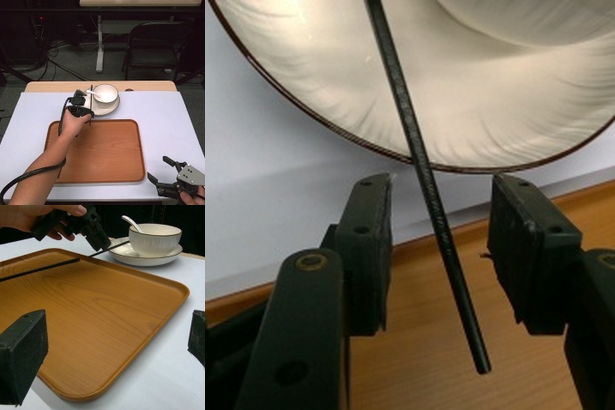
Less than 5.8 cm between the lens and the spot at pixel (366, 284)? Reply YES or NO. Answer: NO.
How far away from the viewer does the chopstick near (425, 166) sit (centimetres)? No need to be exact. Number only. Answer: 11
Figure out whether the spot at pixel (262, 59) or the spot at pixel (496, 342) is nearer the camera. Answer: spot at pixel (262, 59)
Compute the depth of the spot at pixel (296, 248) in camera coordinates. Use centimetres. No need to be exact. Number only. Answer: 13
How far do you reckon the chopstick near (425, 166) is from the spot at pixel (564, 33) (centimetres)? No need to be exact. Number only. Answer: 6
What is the depth value of the spot at pixel (564, 33) (centimetres)? No need to be exact. Number only. Answer: 12
